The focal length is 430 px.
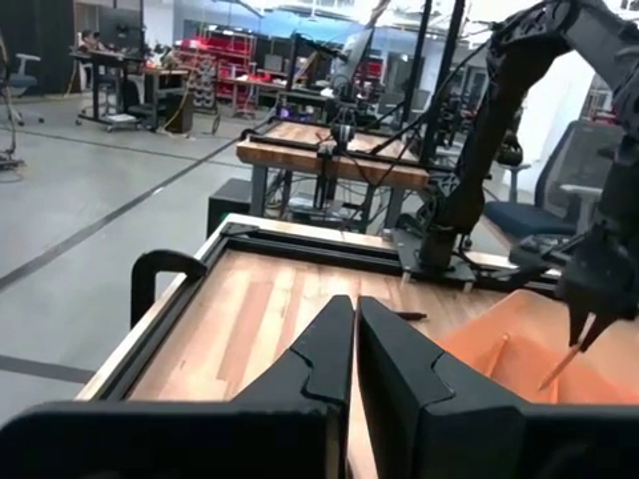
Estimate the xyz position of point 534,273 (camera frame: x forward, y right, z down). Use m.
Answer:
(0.741, 0.372, 0.059)

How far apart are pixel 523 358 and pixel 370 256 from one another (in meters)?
0.32

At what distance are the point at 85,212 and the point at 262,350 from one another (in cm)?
317.3

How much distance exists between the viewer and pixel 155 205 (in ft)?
11.47

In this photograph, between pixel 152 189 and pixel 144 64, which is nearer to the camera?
pixel 152 189

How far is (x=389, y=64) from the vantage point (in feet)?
14.89

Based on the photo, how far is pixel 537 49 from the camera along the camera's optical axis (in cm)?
58.2

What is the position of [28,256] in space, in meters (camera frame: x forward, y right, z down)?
(2.459, -1.671, 0.096)

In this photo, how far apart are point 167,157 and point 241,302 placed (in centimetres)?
482.4

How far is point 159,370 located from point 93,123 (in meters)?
6.62

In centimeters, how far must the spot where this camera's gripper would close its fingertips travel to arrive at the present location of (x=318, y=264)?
64.6

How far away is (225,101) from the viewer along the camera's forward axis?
627.8 centimetres

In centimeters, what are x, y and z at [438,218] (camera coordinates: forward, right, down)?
(72.7, 20.1, -3.5)

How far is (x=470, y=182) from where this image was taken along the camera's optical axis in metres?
0.69

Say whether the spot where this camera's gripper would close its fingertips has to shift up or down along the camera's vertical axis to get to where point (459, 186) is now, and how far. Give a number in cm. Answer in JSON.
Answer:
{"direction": "up", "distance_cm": 10.4}

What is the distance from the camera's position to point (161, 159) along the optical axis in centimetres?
490.1

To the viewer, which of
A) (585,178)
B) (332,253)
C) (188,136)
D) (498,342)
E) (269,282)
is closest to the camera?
(498,342)

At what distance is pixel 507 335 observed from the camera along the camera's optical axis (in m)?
0.60

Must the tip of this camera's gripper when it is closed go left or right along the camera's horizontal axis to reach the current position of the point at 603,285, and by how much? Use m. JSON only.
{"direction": "right", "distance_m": 0.273}

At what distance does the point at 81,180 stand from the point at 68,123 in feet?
8.29

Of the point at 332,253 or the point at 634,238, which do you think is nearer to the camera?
the point at 634,238

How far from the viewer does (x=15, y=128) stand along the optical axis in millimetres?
5107

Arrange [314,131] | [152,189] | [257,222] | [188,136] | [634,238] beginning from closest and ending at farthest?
1. [634,238]
2. [257,222]
3. [314,131]
4. [152,189]
5. [188,136]

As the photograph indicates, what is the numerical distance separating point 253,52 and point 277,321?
5624 millimetres

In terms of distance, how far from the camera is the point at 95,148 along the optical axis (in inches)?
193.55

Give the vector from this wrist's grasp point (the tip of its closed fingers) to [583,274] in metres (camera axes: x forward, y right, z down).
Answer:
(0.331, 0.262, 0.016)

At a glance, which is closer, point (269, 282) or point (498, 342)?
point (498, 342)
